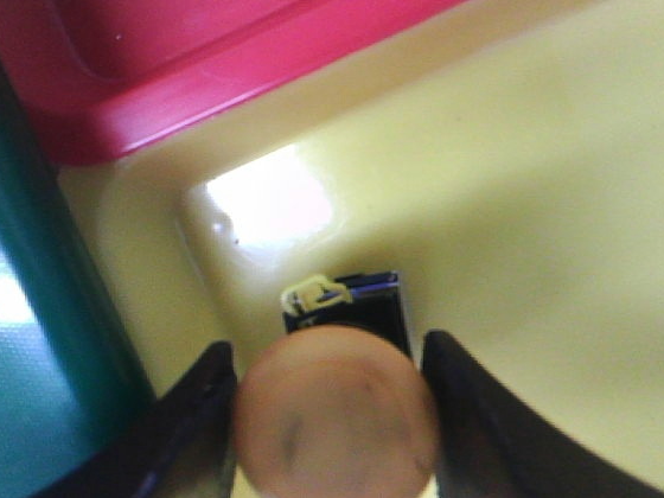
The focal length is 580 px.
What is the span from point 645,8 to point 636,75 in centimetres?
1.9

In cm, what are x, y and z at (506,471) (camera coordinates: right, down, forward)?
(2.1, 2.7, 7.4)

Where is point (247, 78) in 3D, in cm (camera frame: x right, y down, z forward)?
(-2.2, -4.3, 14.7)

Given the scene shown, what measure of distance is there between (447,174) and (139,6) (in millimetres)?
107

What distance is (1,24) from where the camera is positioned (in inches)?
6.24

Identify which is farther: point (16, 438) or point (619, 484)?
point (16, 438)

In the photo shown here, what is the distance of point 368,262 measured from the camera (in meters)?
0.184

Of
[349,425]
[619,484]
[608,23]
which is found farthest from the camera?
[608,23]

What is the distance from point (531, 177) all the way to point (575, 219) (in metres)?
0.019

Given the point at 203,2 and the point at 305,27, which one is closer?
the point at 305,27

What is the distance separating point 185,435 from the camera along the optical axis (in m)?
0.083

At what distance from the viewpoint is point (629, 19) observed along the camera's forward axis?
0.170 m

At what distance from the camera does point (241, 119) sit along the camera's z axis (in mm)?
158

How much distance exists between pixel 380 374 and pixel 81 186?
9.3 cm

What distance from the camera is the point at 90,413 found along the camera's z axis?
121 millimetres

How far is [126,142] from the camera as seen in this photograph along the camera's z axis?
0.151 metres

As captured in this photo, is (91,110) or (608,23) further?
(608,23)

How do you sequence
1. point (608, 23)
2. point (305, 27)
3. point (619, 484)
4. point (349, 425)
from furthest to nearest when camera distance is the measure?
point (608, 23)
point (305, 27)
point (349, 425)
point (619, 484)

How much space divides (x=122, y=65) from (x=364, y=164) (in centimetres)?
8.0

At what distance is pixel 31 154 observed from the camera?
0.403ft

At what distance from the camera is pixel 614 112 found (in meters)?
0.175

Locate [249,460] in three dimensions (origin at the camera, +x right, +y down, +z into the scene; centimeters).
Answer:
(-1.5, 3.8, 10.8)

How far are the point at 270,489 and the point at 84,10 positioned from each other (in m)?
0.148
